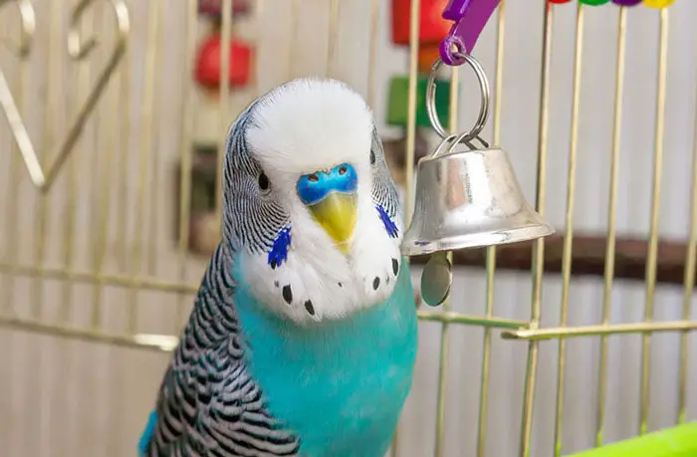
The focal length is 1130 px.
Of the green plastic toy piece at (421,113) and the metal ring at (483,97), nearest the camera position is the metal ring.
End to end, the metal ring at (483,97) spans about 1.3 cm.
The width of the green plastic toy piece at (421,113) is 1.5 cm.
The green plastic toy piece at (421,113) and the metal ring at (483,97) sit about 10.6 cm from each other.
